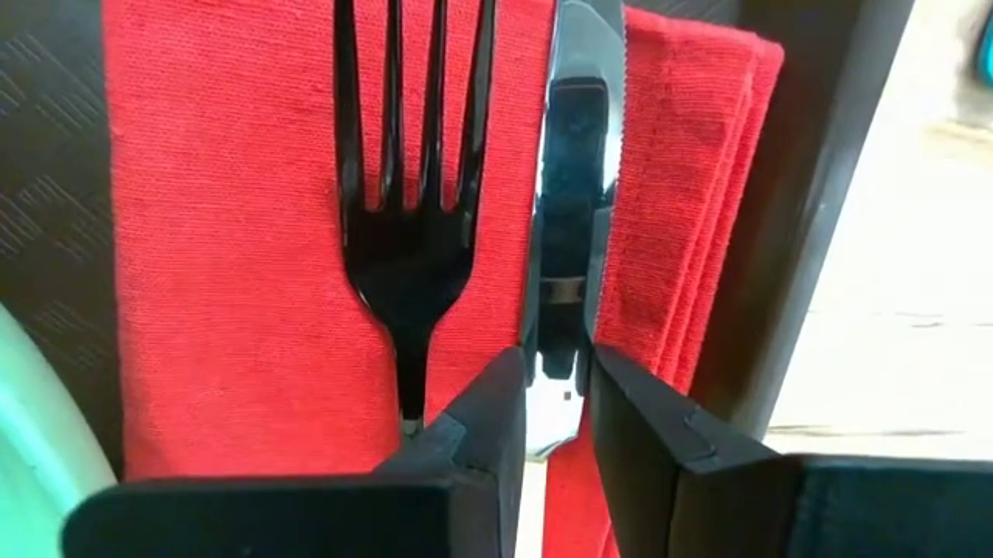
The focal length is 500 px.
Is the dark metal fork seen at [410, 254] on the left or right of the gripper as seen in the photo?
left
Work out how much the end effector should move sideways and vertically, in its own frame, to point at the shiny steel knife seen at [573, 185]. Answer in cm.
right: 0.3 cm, up: 3.8 cm
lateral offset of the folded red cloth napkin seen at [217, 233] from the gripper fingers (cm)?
left: 6.5 cm
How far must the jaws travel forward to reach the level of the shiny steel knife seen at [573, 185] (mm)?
6 mm
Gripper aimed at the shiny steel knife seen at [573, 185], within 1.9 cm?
nope
